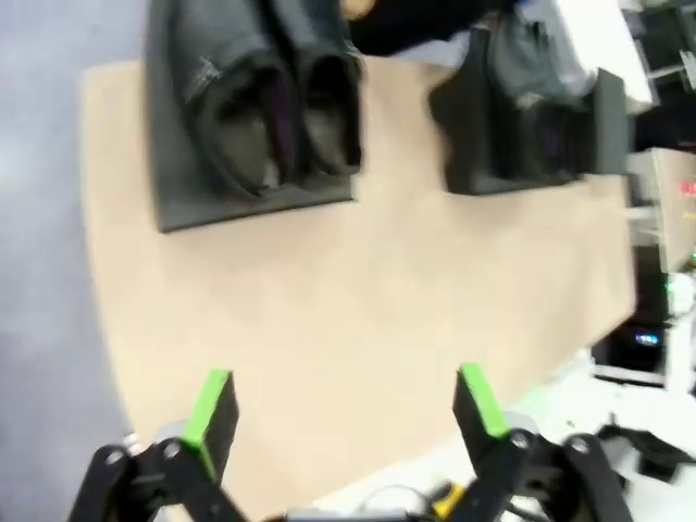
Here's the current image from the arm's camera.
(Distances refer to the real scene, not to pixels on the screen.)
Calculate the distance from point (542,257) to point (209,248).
60.0 cm
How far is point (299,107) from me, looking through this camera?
32.0 cm
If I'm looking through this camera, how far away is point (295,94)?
31.1 cm
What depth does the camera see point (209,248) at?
41.4 cm
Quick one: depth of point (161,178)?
32.7 cm
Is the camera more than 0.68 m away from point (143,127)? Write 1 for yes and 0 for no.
0
